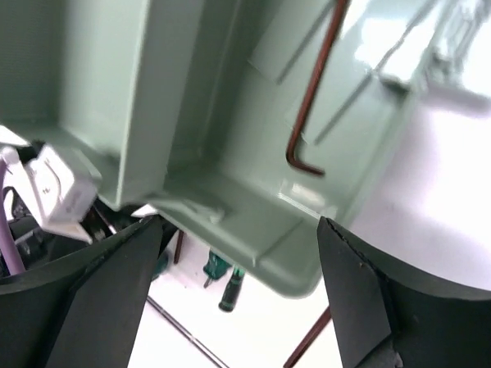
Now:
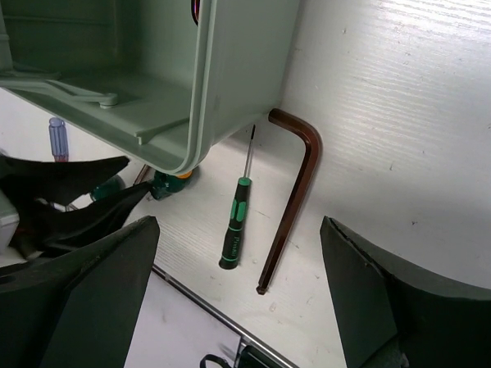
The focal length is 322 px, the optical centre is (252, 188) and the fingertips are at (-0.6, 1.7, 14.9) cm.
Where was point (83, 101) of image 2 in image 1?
[202, 217]
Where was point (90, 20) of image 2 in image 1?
[190, 127]
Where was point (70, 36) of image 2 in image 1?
[176, 140]
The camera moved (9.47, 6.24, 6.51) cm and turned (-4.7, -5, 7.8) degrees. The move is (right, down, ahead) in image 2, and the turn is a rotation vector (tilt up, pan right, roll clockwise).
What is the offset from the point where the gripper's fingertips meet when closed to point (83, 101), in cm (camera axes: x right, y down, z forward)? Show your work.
In image 1: (202, 217)
Lens distortion: small
Without the rotation = (202, 217) rotated by (4.7, 5, -7.8) degrees = (233, 195)
Parallax in x = 233 - 83 = 150 px
Pixels from centre = 233 - 252 = -19 px
Depth = (focal length × move right - pixels from centre × move ahead) / parallax = (322 × 9.47 - (-19) × 6.51) / 150 = (3049.34 - (-123.69)) / 150 = 3173.03 / 150 = 21.2 cm
Right of the camera ≈ -11.3 cm
Down from the camera ≈ -5.8 cm
From the fingertips = (right, down, depth) - fingertips = (-11.3, -5.8, 21.2) - (-0.6, 1.7, 14.9) = (-10.7, -7.5, 6.3) cm
Would the fingertips close on that exact spot? no
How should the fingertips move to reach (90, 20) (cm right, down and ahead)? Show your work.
In image 1: (190, 127)
Lens distortion: small
Without the rotation = (190, 127) rotated by (4.7, 5, -7.8) degrees = (208, 107)
Parallax in x = 208 - 90 = 118 px
Pixels from centre = 208 - 252 = -44 px
Depth = (focal length × move right - pixels from centre × move ahead) / parallax = (322 × 9.47 - (-44) × 6.51) / 118 = (3049.34 - (-286.44)) / 118 = 3335.78 / 118 = 28.3 cm
Right of the camera ≈ -14.5 cm
Down from the camera ≈ -15.0 cm
From the fingertips = (right, down, depth) - fingertips = (-14.5, -15.0, 28.3) - (-0.6, 1.7, 14.9) = (-13.9, -16.7, 13.4) cm
Would the fingertips close on that exact spot? no
